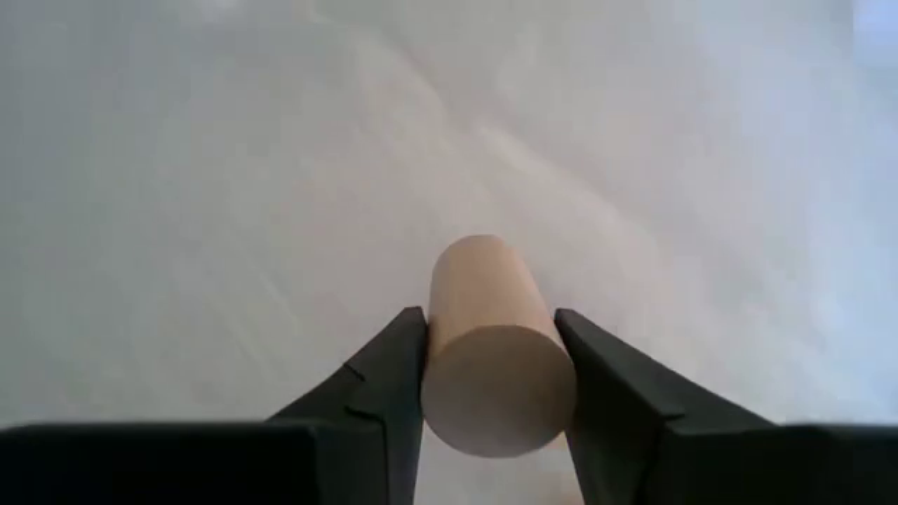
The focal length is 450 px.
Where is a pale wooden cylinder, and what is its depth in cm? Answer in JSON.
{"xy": [490, 344], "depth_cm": 8.2}
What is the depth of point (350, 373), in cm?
7.0
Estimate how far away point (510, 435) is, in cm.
8.8
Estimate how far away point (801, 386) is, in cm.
20.9
